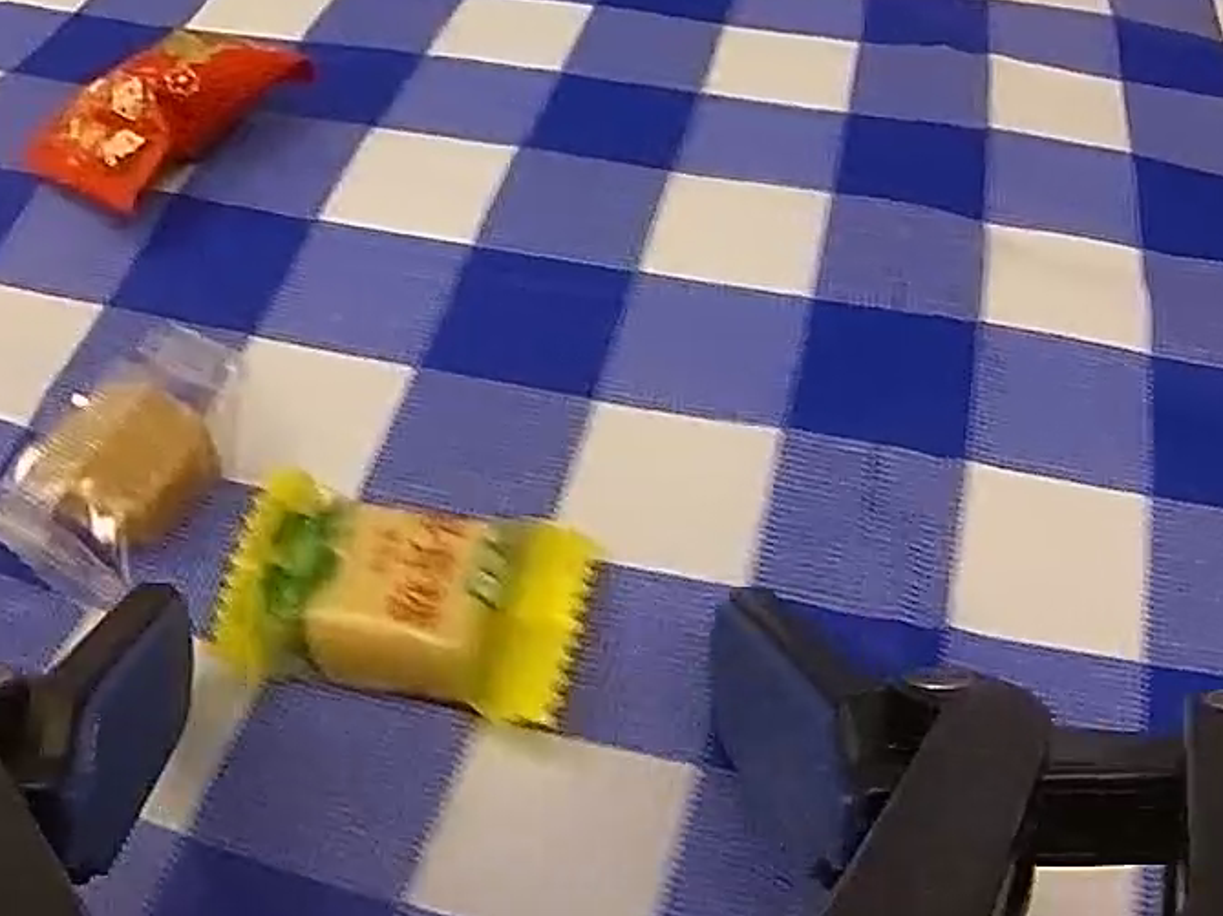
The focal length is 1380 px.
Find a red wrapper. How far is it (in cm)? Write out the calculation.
Pixel: (172, 99)
Endpoints: (59, 184), (252, 40)
Size in the image = √((252 − 59)² + (184 − 40)²) = 241 px
True size ≈ 4.4 cm
Distance from the camera = focal length × true size ÷ size in the image = 1380 × 4.4 ÷ 241 = 25.2 cm
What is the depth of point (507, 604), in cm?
16.7
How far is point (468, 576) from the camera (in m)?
0.166
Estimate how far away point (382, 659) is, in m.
0.162
